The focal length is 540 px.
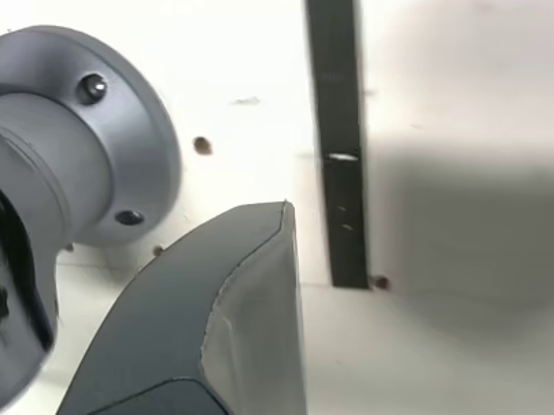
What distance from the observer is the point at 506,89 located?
194mm

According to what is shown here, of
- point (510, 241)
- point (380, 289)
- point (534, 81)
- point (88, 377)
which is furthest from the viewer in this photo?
point (380, 289)

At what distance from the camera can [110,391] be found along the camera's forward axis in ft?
0.240

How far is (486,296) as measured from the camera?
0.236 metres

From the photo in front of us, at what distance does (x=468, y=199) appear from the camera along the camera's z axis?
21.7 centimetres

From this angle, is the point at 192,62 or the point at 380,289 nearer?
the point at 192,62

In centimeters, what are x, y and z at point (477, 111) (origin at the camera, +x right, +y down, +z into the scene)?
(7.4, -3.5, 20.0)

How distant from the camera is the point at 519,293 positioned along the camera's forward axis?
23.1 cm

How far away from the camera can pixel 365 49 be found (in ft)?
0.661

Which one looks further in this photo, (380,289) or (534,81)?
(380,289)

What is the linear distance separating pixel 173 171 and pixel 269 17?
3.16 inches

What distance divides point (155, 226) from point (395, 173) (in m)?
0.121

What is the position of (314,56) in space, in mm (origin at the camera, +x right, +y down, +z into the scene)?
(14, -57, 208)

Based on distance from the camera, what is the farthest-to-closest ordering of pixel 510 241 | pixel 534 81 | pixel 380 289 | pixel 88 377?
1. pixel 380 289
2. pixel 510 241
3. pixel 534 81
4. pixel 88 377

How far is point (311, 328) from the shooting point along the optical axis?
27.5cm

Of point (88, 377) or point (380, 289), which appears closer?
point (88, 377)

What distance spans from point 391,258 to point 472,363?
0.072 m

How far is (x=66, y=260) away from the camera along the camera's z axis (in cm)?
30.4

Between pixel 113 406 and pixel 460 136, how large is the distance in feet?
0.567

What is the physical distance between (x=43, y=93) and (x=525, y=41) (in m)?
0.185

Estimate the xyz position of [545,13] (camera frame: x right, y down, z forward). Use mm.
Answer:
(88, -64, 179)

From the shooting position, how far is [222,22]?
8.36 inches

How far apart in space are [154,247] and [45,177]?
0.290 ft
